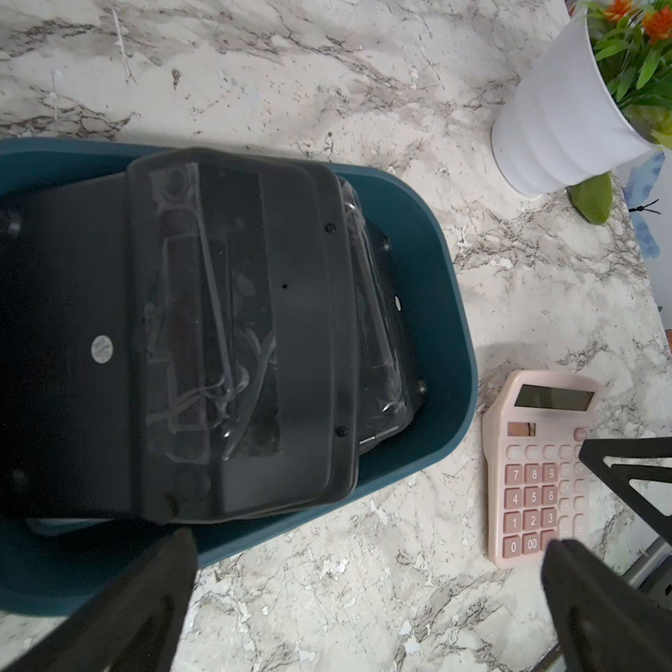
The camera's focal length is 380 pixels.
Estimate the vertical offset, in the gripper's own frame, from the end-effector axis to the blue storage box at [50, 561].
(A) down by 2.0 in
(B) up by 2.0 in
A
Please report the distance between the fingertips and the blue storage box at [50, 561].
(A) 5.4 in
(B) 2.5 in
A
